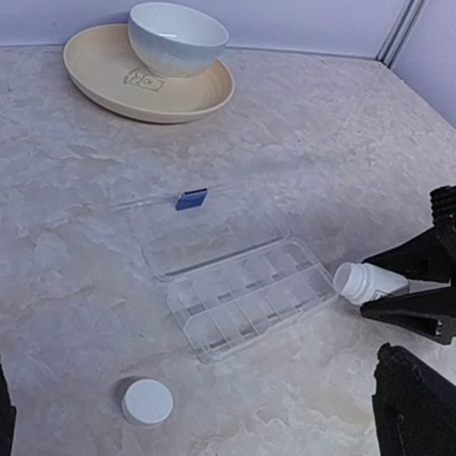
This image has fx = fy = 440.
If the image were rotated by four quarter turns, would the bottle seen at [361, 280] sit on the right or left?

right

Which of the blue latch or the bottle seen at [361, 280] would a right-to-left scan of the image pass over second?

the blue latch

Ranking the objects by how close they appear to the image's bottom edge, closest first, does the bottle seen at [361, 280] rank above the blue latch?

yes

